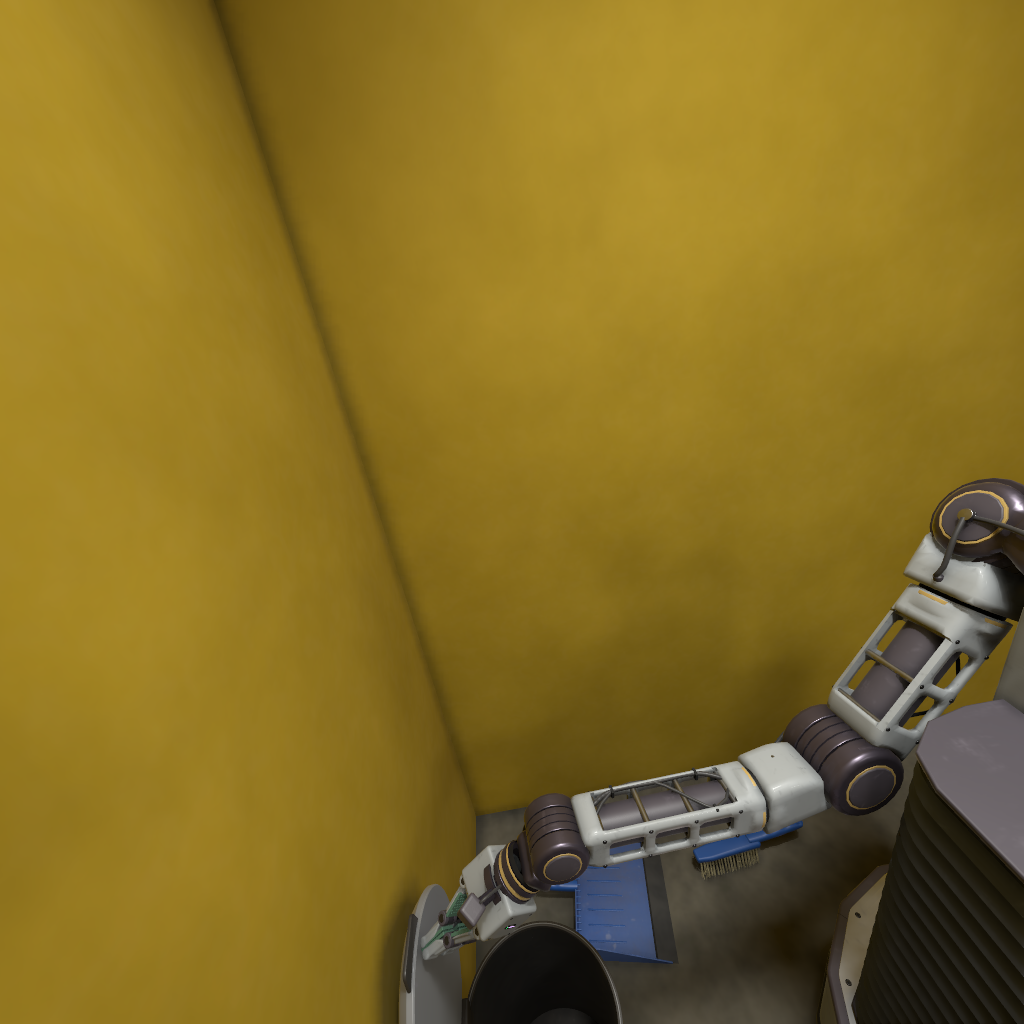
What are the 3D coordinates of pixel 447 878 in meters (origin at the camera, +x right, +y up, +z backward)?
(-0.135, -0.765, -0.957)

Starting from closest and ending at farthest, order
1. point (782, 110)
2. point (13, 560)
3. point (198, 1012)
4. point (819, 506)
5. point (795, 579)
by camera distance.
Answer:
point (13, 560)
point (198, 1012)
point (782, 110)
point (819, 506)
point (795, 579)

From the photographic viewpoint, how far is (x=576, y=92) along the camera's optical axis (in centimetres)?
70.4

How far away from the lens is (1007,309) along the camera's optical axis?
881mm

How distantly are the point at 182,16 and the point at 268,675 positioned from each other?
772 millimetres

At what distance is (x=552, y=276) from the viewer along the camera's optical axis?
80.2 cm

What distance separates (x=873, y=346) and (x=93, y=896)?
4.118 feet

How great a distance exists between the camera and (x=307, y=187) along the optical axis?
2.386 ft

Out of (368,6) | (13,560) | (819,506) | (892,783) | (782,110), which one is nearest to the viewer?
(13,560)

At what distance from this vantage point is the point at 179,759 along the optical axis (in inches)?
13.40

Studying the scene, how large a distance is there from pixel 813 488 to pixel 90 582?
117.6cm

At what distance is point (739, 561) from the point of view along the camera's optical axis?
1067mm

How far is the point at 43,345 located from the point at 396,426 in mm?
600

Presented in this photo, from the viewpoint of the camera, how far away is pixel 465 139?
717 millimetres

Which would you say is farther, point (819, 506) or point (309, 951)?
point (819, 506)

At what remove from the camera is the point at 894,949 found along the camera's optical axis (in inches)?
22.90

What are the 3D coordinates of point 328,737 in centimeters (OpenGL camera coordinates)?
(-22.8, -28.0, -56.9)

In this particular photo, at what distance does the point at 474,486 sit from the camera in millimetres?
947

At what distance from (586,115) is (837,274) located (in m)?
0.525

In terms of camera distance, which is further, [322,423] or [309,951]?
[322,423]

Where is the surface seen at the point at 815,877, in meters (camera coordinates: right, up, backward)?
(0.721, -0.868, -1.089)

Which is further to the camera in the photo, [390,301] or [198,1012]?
[390,301]

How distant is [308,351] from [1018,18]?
121.6 cm
